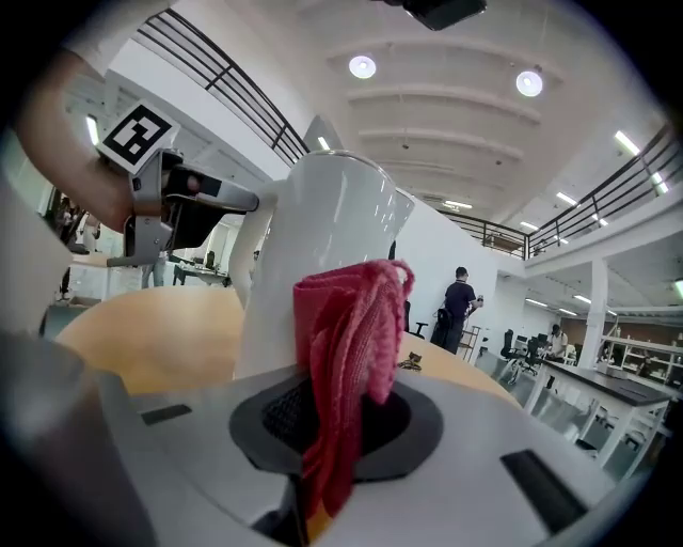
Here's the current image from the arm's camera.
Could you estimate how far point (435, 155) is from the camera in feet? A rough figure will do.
The depth is 17 ft.
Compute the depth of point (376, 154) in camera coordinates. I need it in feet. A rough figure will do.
I'd estimate 20 ft.
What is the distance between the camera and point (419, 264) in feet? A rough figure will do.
11 ft from the camera.
